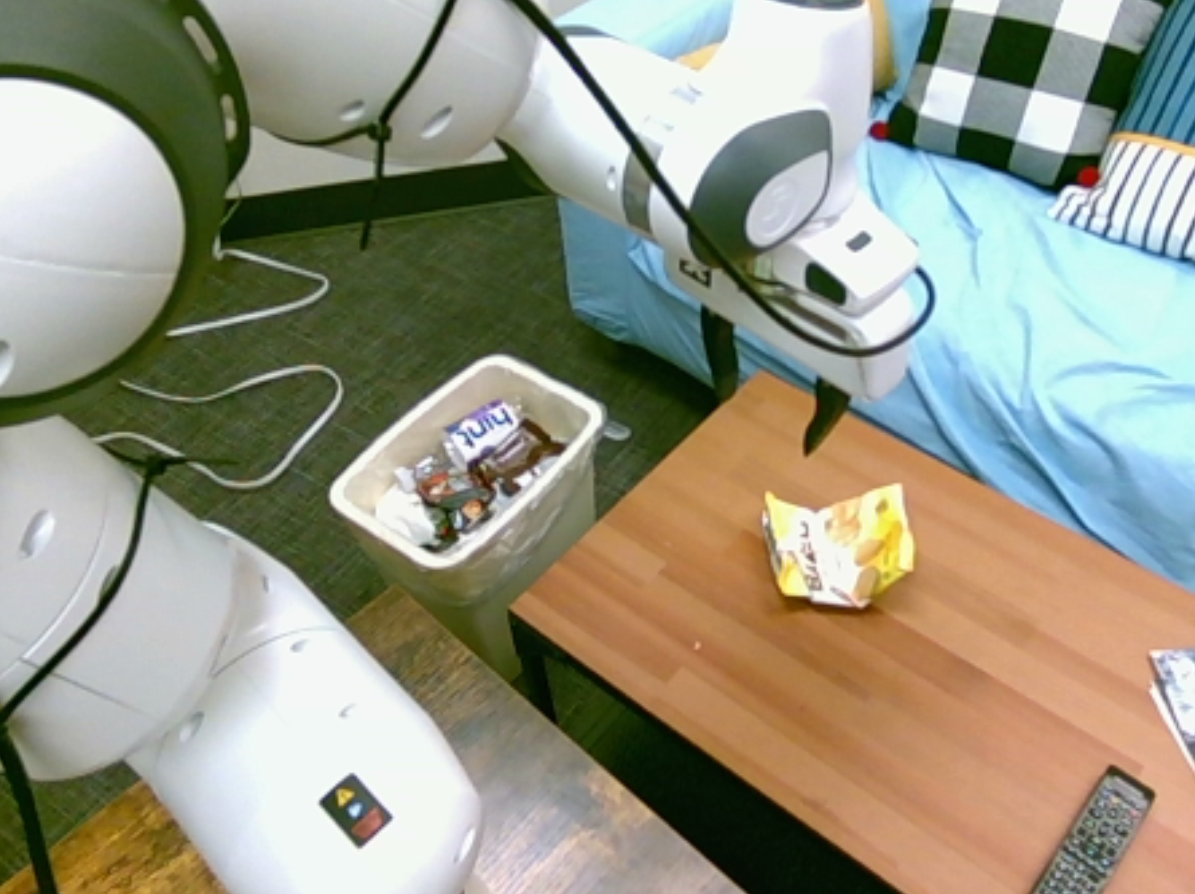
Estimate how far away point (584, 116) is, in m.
0.578
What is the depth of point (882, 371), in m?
0.689
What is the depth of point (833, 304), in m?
0.668
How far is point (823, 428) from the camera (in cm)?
78.4
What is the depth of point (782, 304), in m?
0.719
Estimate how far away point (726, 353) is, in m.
0.811
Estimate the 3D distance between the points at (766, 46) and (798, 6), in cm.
2.8
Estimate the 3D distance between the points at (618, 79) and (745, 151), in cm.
9.0
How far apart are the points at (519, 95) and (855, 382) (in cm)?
38.2
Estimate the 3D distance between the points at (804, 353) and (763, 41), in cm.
23.3
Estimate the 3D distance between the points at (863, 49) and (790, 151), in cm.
8.9
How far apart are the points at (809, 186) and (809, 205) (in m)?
0.013
